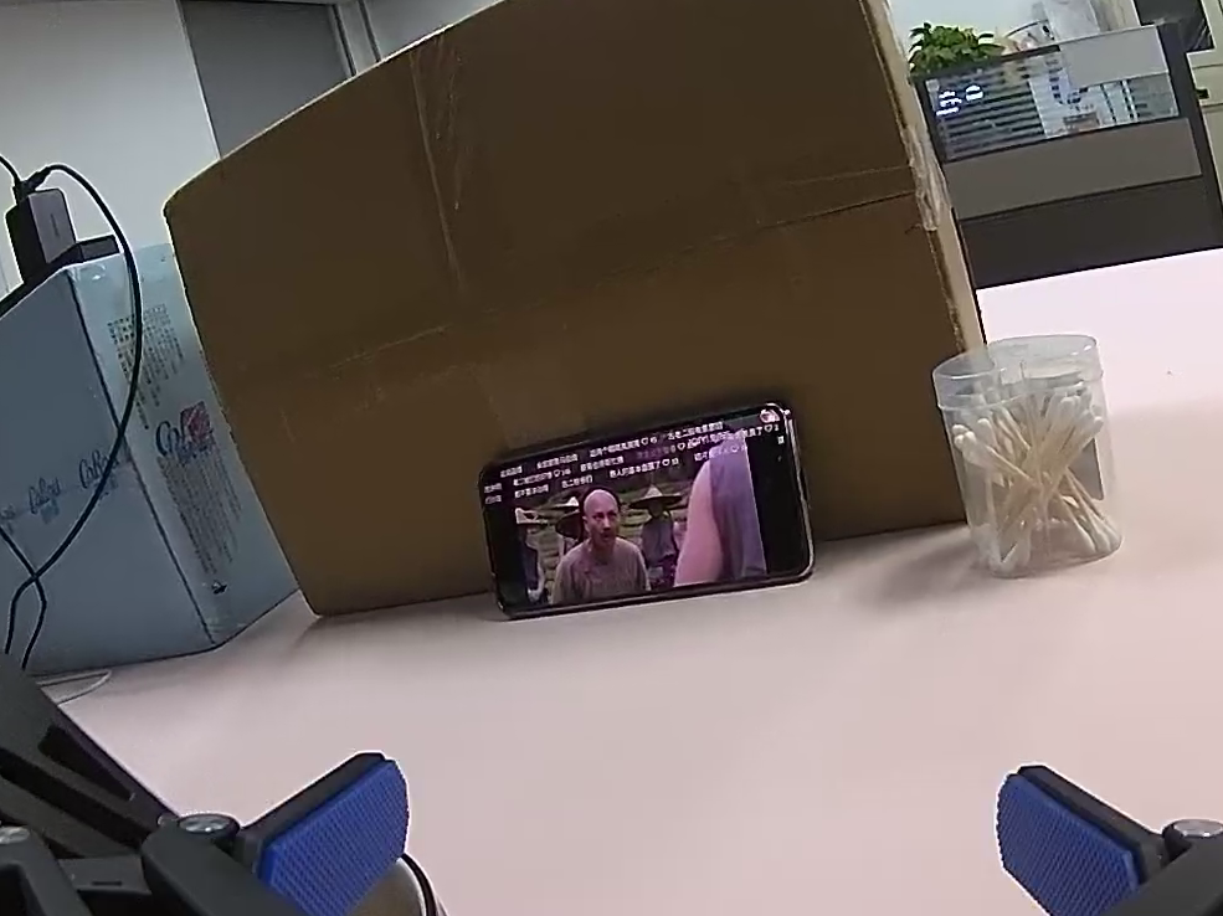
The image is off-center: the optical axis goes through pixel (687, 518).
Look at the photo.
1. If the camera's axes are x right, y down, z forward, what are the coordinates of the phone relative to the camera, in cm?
(-0.2, -1.9, 42.7)
